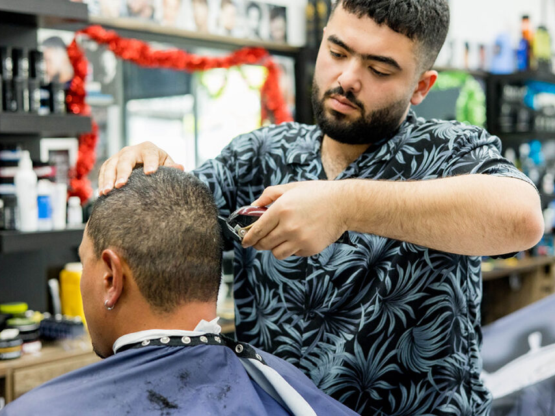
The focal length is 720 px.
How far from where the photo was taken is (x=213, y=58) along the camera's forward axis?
13.1 ft

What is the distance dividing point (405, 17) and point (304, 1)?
10.2 feet

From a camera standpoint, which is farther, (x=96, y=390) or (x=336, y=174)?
(x=336, y=174)

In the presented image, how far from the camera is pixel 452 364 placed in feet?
5.03

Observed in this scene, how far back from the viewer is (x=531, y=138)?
221 inches

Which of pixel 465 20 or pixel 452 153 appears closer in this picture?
pixel 452 153

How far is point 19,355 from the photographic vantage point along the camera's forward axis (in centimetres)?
255

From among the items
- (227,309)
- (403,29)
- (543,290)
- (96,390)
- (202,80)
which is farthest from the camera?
(543,290)

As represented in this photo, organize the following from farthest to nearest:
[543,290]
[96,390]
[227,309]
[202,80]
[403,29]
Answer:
[543,290]
[202,80]
[227,309]
[403,29]
[96,390]

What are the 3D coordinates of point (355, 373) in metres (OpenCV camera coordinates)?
(0.17, 0.35, 1.52)

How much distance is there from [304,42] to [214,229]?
3.30m

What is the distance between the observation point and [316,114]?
161cm

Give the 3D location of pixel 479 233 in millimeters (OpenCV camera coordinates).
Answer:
(369, 46, 1306)

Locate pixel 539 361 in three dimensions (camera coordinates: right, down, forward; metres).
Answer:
(1.08, 0.63, 2.94)

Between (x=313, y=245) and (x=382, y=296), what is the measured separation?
0.35 metres

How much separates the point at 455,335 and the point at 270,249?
1.73 ft

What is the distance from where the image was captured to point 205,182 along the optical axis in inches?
65.9

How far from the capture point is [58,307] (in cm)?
302

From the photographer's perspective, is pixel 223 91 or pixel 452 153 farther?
pixel 223 91

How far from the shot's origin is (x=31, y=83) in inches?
106

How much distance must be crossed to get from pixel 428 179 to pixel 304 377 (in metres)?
0.50

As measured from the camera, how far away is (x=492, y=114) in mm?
5710

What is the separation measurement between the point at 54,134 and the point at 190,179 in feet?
5.33
